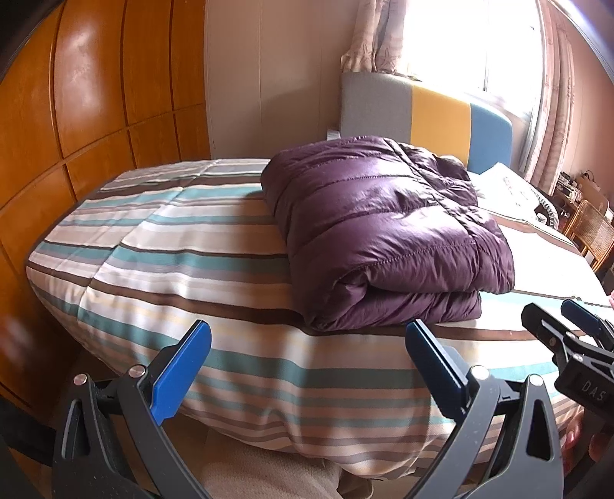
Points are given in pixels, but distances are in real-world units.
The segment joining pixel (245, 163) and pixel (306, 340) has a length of 51.6 centimeters.
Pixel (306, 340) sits 19.8 centimeters from the camera.
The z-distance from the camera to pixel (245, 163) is 57.0 centimeters.
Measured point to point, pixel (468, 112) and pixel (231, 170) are 124.4 centimeters apart.
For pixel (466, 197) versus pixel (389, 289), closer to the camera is pixel (389, 289).
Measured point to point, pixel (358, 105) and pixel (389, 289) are 109.1 centimeters apart.
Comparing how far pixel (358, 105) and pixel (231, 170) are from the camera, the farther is pixel (358, 105).
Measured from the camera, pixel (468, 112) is 85.5 centimeters away.
